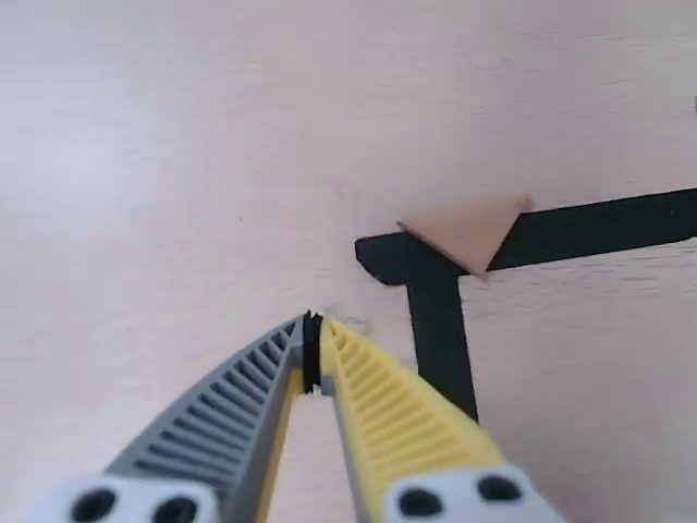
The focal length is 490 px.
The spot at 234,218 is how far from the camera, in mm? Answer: Roughly 172 mm.
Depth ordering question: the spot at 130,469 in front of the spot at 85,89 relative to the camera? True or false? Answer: True.
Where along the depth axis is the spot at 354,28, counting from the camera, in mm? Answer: Roughly 176 mm.
